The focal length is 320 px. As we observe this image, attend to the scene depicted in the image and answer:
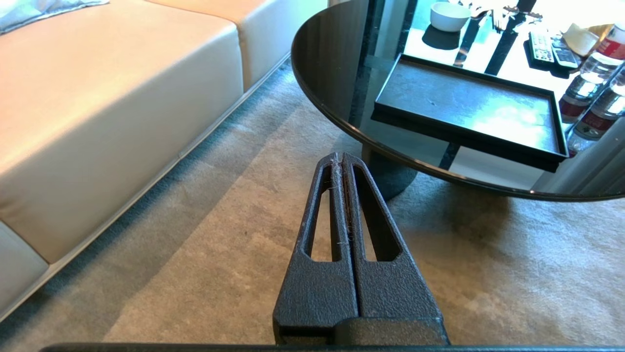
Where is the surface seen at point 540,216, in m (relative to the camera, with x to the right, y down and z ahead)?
(0.754, 0.105, 1.051)

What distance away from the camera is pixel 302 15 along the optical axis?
1.470 m

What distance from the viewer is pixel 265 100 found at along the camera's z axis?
4.666 feet

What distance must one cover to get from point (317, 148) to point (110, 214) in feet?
2.335

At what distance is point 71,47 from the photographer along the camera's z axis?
784 millimetres

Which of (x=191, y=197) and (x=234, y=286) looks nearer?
(x=234, y=286)

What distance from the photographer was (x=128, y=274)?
85.0 centimetres

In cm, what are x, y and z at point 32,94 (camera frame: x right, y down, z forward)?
(-57.7, -18.7, 65.1)

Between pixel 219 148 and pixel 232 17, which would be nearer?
pixel 232 17

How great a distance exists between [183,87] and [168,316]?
590 mm

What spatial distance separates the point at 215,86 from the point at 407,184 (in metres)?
0.718

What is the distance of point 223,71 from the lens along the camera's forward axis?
102.9 cm

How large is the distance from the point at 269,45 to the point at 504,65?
833 millimetres

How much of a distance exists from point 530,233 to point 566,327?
28.7cm

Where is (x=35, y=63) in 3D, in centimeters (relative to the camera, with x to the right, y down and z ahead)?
(-63.7, -27.8, 72.7)

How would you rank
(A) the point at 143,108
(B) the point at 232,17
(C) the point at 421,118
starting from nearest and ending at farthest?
1. (C) the point at 421,118
2. (A) the point at 143,108
3. (B) the point at 232,17

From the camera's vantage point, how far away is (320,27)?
3.004 feet

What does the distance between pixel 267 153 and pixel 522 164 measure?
2.769 ft

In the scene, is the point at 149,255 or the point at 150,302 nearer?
the point at 150,302

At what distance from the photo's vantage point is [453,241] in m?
0.974

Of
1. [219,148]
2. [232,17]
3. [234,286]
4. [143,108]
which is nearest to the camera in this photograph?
[143,108]

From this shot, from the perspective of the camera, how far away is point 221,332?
2.481 feet

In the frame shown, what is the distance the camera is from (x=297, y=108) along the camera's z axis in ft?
4.537
